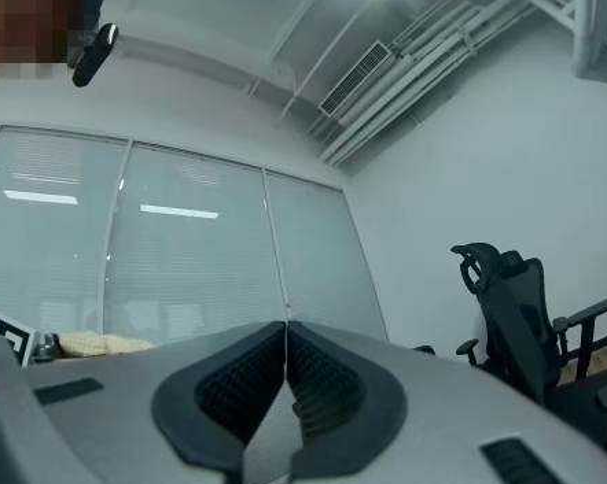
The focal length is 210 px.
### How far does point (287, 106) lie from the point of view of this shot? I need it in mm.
1926mm

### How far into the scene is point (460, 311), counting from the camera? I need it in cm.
154cm

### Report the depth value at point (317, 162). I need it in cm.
240cm

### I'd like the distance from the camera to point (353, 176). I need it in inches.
106in

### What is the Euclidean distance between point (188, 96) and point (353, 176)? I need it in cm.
218cm

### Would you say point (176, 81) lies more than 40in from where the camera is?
yep

